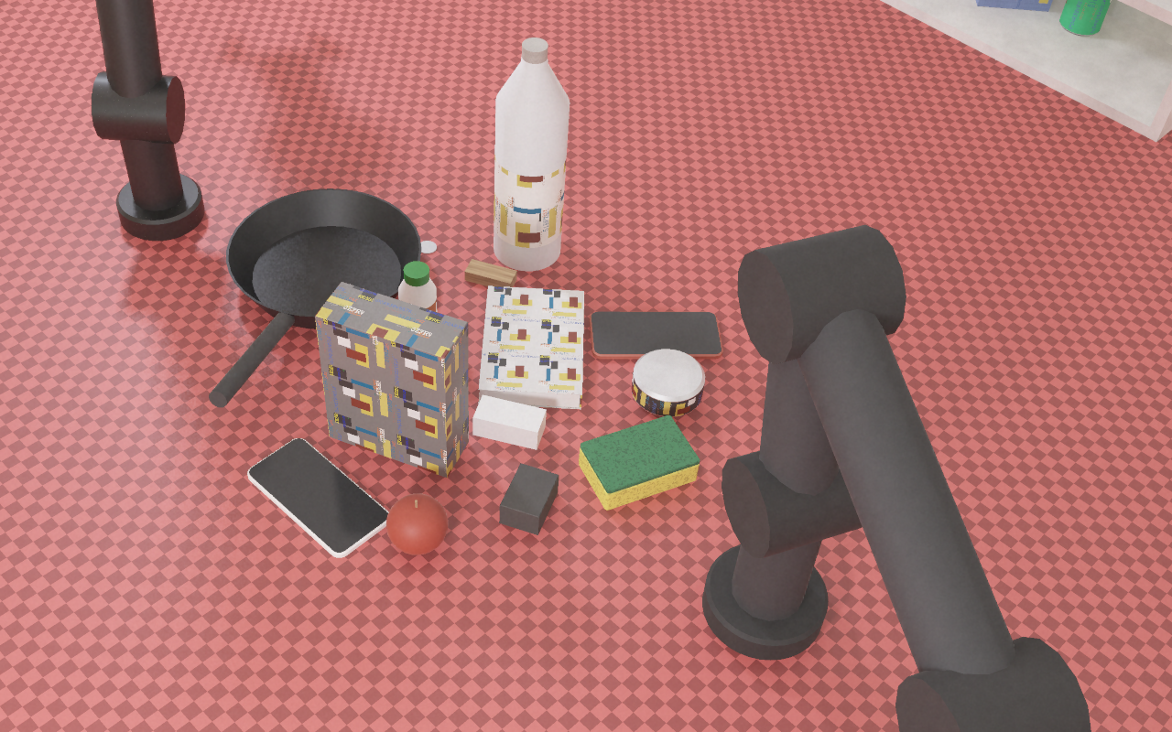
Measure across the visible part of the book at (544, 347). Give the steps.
Real span ~ 11.9 cm
Opposite edges: (483, 344), (582, 350)
Span in pixels = sqrt((582 - 483)**2 + (350 - 344)**2) = 99 px
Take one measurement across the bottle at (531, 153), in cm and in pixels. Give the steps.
Real span ~ 8.5 cm
Opposite edges: (495, 153), (566, 154)
Span in pixels = sqrt((566 - 495)**2 + (154 - 153)**2) = 71 px
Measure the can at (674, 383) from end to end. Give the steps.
Real span ~ 8.2 cm
Opposite edges: (633, 378), (703, 387)
Span in pixels = sqrt((703 - 633)**2 + (387 - 378)**2) = 71 px
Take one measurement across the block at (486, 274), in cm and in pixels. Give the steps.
Real span ~ 6.5 cm
Opposite edges: (466, 269), (515, 281)
Span in pixels = sqrt((515 - 466)**2 + (281 - 269)**2) = 50 px
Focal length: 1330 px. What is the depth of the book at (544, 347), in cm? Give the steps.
Depth = focal length * real span / span in pixels = 1330 * 11.9 / 99 = 159.9 cm
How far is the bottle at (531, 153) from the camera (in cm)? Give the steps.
Depth = focal length * real span / span in pixels = 1330 * 8.5 / 71 = 159.2 cm
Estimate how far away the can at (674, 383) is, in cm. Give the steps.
Depth = focal length * real span / span in pixels = 1330 * 8.2 / 71 = 153.6 cm
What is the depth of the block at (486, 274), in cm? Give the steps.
Depth = focal length * real span / span in pixels = 1330 * 6.5 / 50 = 172.9 cm
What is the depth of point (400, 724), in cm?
127.4
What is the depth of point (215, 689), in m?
1.29
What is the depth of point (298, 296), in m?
1.66
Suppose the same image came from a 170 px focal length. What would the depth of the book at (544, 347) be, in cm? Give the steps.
Depth = focal length * real span / span in pixels = 170 * 11.9 / 99 = 20.4 cm
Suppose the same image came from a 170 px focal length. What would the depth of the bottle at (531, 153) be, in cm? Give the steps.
Depth = focal length * real span / span in pixels = 170 * 8.5 / 71 = 20.4 cm
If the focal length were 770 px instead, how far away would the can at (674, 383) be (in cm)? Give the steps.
Depth = focal length * real span / span in pixels = 770 * 8.2 / 71 = 88.9 cm
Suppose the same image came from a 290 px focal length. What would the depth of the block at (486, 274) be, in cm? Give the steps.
Depth = focal length * real span / span in pixels = 290 * 6.5 / 50 = 37.7 cm
